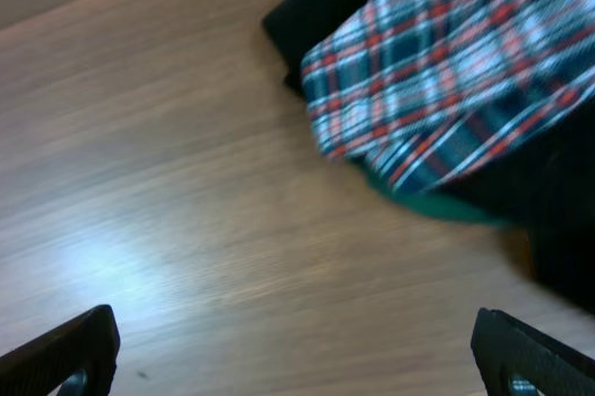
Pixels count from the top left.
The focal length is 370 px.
The lateral offset of the plaid cloth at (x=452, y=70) from the gripper fingertips is 3.8 inches to the right.
The distance from the fingertips to the green fabric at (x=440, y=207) is 9.5 inches.
Counting only the direction the gripper points, the plaid cloth is ahead of the jaw tips by 7.0 inches.
